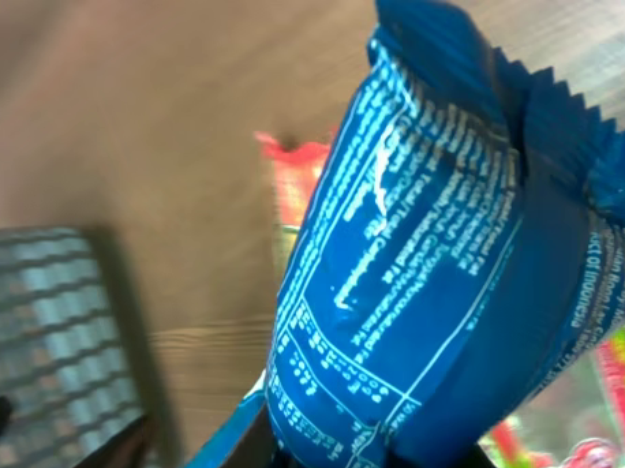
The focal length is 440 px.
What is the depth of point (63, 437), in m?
0.432
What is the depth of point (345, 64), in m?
0.301
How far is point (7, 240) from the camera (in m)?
0.431
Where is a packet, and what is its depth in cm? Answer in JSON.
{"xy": [493, 240], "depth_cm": 5.7}
